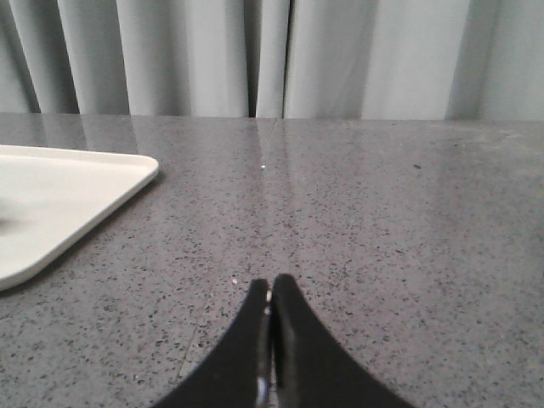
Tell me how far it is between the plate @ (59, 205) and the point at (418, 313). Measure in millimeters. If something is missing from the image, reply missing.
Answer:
About 298 millimeters apart.
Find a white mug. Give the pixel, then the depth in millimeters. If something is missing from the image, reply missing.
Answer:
missing
